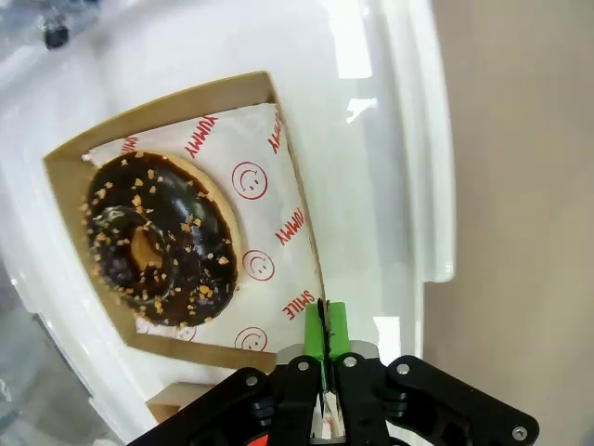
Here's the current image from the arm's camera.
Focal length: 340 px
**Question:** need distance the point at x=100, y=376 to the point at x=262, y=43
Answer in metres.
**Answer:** 0.280 m

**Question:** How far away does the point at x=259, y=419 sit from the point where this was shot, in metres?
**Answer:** 0.095 m

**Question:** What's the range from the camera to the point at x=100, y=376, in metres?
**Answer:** 0.240 m

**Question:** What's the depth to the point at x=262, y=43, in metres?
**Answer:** 0.127 m

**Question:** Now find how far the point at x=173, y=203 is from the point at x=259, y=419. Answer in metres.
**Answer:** 0.096 m

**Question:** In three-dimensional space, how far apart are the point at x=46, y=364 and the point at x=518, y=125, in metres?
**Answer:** 0.384 m

